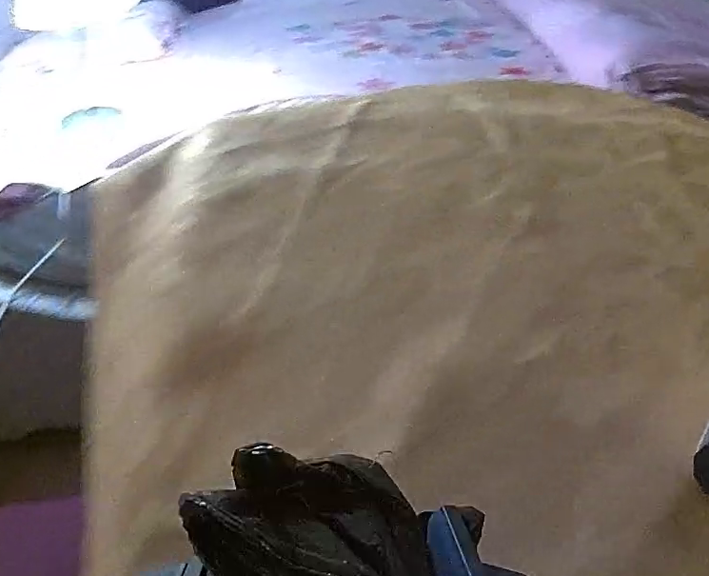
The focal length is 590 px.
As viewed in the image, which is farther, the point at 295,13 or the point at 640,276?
the point at 295,13

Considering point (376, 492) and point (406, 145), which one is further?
point (406, 145)

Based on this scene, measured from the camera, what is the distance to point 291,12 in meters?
1.239

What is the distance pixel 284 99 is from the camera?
78.9cm

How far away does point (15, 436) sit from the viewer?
2.767 ft

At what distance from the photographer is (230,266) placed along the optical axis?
244 millimetres

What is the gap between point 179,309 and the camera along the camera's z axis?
0.224 meters

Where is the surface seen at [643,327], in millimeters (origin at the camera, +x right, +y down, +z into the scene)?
(119, 12, 221)

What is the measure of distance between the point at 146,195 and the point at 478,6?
3.945 feet

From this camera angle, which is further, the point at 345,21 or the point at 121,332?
the point at 345,21

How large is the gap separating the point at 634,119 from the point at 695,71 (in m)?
0.458

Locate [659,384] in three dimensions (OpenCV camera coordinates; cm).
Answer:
(11.5, 3.2, 19.7)

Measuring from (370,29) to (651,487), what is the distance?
108.7 cm

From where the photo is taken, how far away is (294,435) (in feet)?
0.585

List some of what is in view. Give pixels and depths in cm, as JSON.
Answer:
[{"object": "yellow bedspread", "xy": [519, 284], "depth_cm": 23.8}, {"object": "purple mat", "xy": [15, 567], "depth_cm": 35.8}, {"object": "pink quilt", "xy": [664, 26], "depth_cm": 84.8}]

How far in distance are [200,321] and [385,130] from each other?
0.187 m

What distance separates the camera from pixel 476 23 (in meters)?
1.130

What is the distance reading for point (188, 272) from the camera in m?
0.241
